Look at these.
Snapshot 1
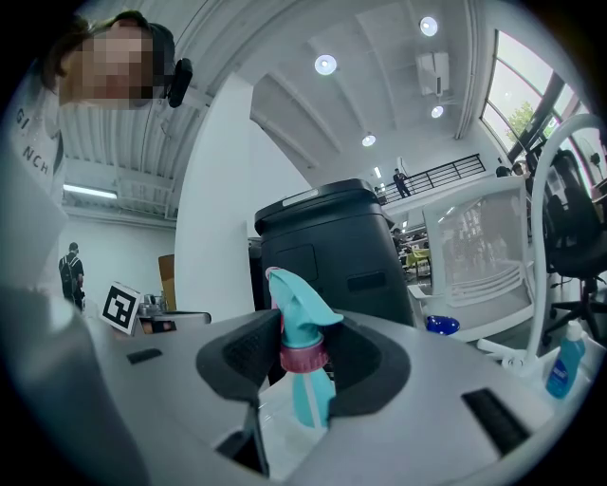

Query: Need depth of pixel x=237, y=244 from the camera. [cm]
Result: approximately 50.2 centimeters
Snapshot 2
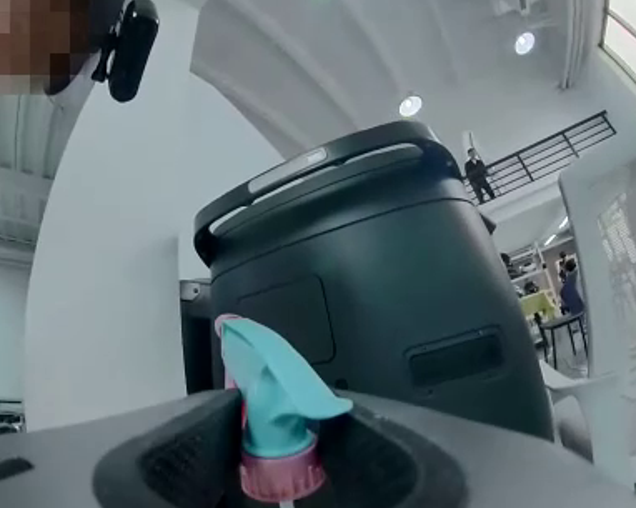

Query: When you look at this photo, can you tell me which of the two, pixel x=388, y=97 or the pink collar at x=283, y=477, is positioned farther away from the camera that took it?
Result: pixel x=388, y=97
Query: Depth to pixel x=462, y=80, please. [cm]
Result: approximately 432.2 centimeters
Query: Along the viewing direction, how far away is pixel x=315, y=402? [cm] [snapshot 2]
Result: approximately 8.7 centimeters
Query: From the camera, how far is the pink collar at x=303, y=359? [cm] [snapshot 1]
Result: approximately 8.0 centimeters
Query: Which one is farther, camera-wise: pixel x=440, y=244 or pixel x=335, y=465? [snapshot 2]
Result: pixel x=440, y=244
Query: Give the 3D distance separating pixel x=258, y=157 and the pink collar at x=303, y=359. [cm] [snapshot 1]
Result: approximately 266.9 centimeters
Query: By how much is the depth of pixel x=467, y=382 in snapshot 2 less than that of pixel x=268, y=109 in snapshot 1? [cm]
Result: 295.7 centimeters
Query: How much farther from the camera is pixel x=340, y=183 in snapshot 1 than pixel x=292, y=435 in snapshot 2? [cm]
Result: 32.9 centimeters
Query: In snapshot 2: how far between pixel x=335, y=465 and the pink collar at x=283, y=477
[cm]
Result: approximately 2.3 centimeters
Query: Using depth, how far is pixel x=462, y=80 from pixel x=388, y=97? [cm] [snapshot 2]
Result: approximately 155.3 centimeters
